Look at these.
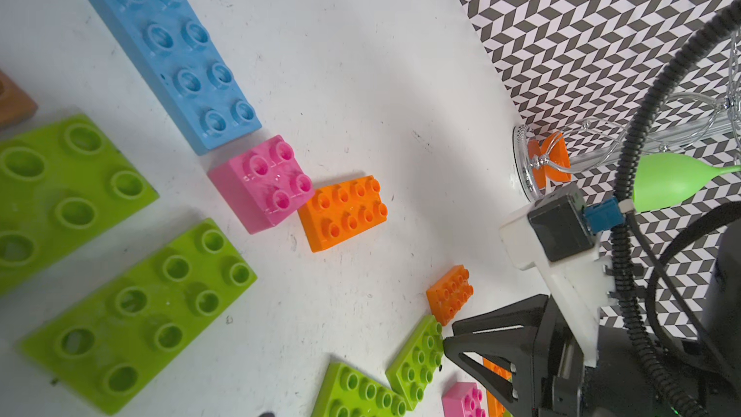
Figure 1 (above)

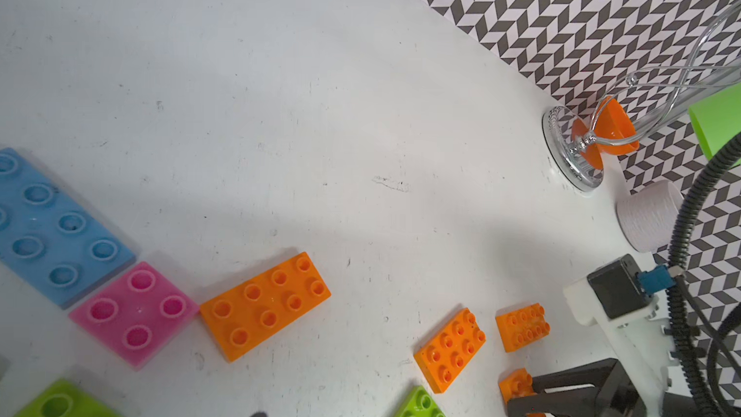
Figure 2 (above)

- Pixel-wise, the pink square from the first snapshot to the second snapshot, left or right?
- left
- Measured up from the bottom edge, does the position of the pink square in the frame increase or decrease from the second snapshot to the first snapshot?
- increase
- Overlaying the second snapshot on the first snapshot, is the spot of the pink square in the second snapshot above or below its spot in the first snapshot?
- below
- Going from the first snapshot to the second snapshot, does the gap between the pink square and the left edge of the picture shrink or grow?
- shrink
